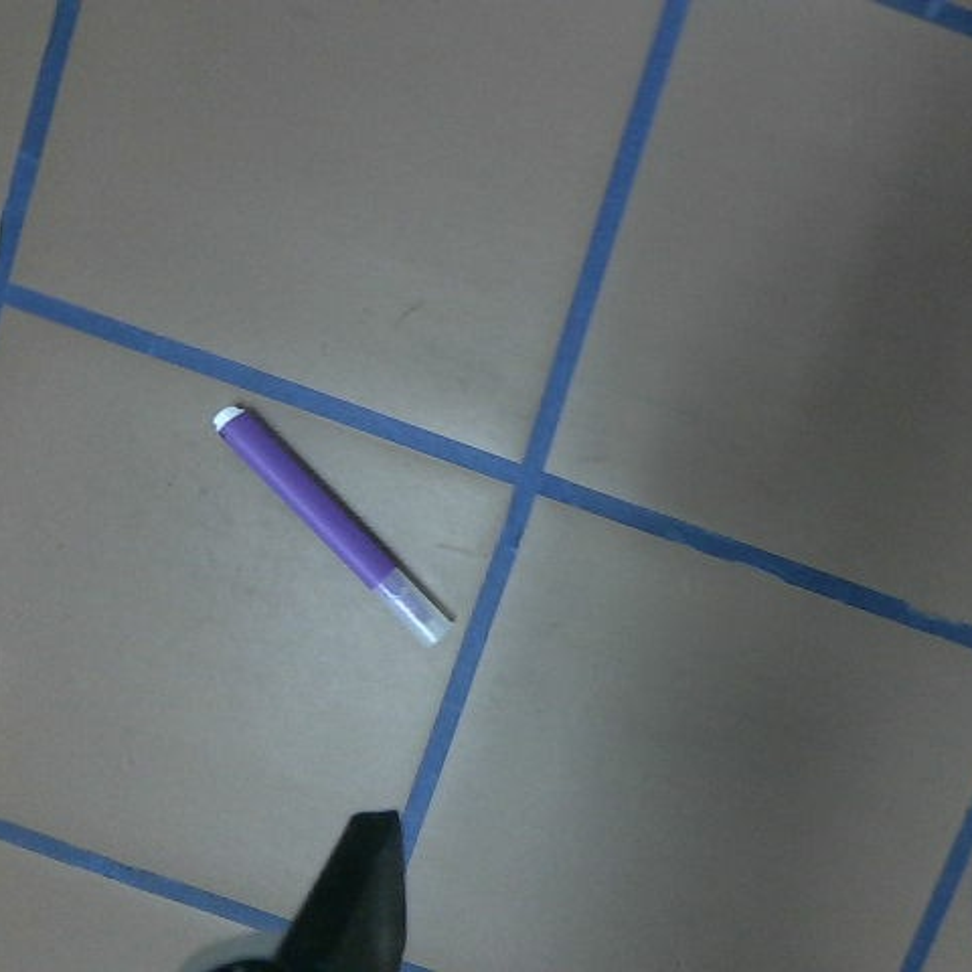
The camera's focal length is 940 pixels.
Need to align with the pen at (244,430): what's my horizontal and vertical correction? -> left 16.9 cm, up 5.5 cm
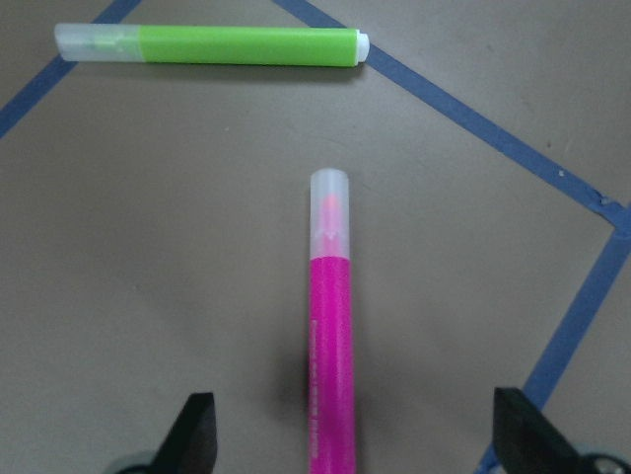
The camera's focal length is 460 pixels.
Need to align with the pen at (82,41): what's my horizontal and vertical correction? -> left 11.2 cm, up 13.6 cm
